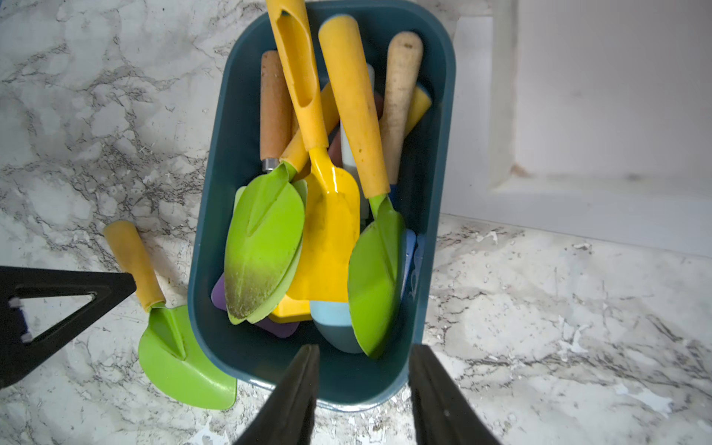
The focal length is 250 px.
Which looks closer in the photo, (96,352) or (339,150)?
(339,150)

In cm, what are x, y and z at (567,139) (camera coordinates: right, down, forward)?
(15.0, -5.4, 17.7)

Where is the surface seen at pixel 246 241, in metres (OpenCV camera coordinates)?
(-0.073, 0.012, 0.165)

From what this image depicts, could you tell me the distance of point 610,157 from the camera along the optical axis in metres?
0.171

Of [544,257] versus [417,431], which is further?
[544,257]

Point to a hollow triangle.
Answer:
[58, 281]

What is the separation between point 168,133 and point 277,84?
172mm

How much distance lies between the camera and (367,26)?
179 mm

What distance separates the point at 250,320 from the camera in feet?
0.541

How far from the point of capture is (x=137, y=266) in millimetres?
244

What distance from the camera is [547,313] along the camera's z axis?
7.33 inches

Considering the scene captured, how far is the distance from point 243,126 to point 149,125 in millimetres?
170

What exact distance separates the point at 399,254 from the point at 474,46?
0.539ft

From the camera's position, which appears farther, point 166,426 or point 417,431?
point 166,426

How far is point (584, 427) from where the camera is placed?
0.177 meters

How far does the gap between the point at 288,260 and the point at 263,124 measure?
10.1cm

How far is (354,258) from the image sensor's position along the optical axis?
0.500 ft

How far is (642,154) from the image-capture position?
0.167 metres
